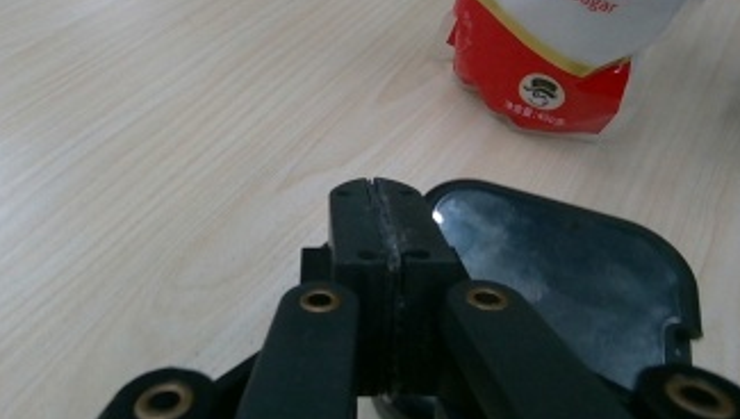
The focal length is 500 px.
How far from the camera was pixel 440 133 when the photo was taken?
28.5 cm

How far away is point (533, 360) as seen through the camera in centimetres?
6.4

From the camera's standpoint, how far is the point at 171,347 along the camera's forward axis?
0.202 metres

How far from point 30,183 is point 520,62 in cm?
26.2

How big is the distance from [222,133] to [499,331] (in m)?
0.237

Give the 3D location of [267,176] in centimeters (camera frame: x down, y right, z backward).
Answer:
(-1.8, -5.5, -25.9)

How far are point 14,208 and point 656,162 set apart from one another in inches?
13.44

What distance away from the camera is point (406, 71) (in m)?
0.316

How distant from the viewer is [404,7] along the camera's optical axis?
35.9 centimetres

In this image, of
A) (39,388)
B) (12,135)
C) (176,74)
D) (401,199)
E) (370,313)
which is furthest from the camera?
(176,74)

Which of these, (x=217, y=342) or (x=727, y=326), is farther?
(x=727, y=326)

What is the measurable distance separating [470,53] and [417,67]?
0.049 m

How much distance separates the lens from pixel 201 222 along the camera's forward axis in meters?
0.239

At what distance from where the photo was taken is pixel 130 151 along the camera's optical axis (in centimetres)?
26.3

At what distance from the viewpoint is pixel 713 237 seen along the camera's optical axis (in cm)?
25.5

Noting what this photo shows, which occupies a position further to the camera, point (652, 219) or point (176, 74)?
point (176, 74)

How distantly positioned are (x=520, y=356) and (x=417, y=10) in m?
0.337

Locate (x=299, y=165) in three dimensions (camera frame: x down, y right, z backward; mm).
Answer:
(-24, -38, -265)

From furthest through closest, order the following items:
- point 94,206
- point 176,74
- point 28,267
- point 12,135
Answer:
point 176,74 > point 12,135 > point 94,206 > point 28,267

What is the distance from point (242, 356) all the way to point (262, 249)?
2.02 inches

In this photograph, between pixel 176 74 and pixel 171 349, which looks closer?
pixel 171 349

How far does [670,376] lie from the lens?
0.212 feet

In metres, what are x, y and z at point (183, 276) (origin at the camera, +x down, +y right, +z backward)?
(0.031, -0.085, -0.221)
